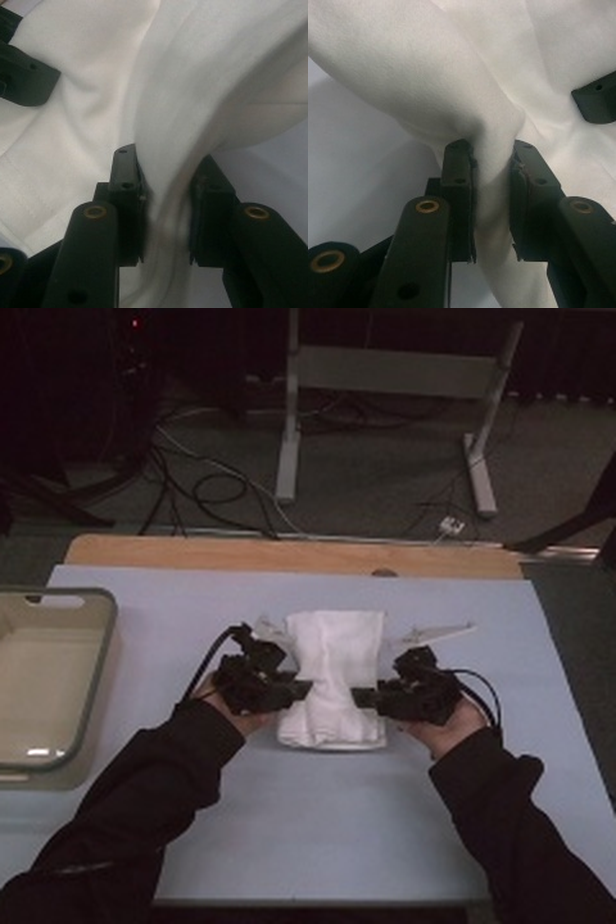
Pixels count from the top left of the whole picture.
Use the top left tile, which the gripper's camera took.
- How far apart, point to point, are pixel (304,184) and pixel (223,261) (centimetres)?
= 12.1
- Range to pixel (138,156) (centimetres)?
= 8.9
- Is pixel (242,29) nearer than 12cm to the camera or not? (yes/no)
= Yes.
